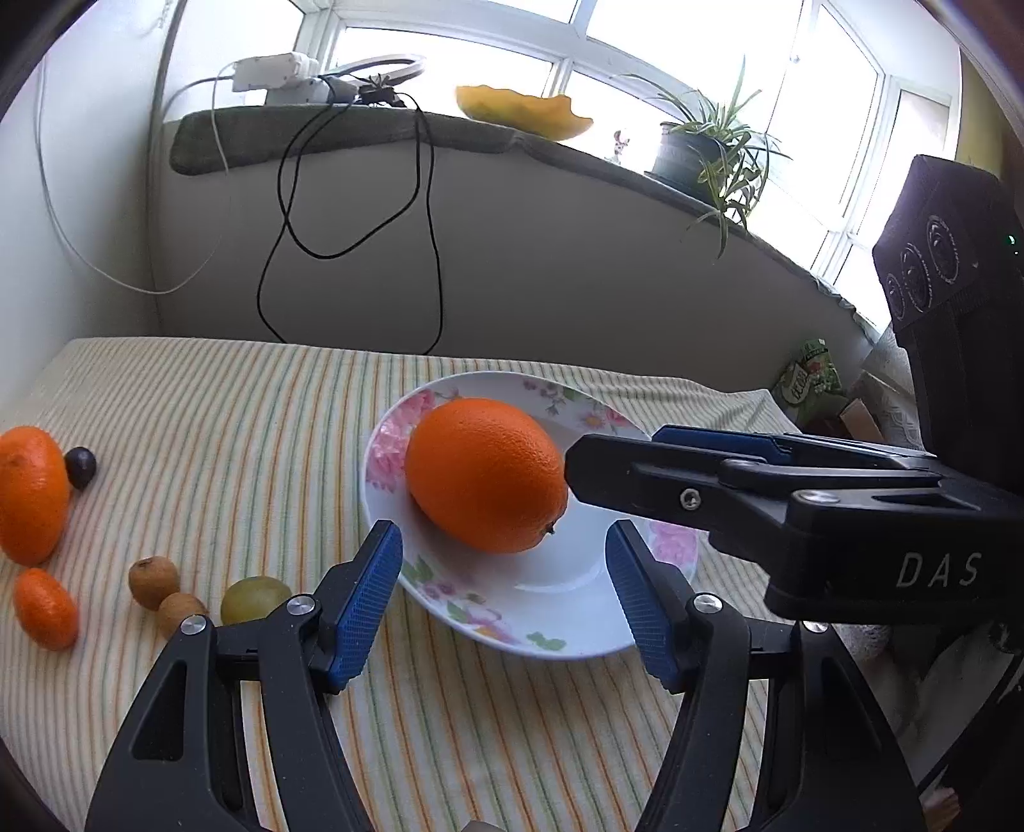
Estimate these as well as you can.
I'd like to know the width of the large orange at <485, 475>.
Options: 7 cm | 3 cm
7 cm
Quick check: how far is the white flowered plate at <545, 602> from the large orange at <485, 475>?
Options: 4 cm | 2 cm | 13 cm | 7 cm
7 cm
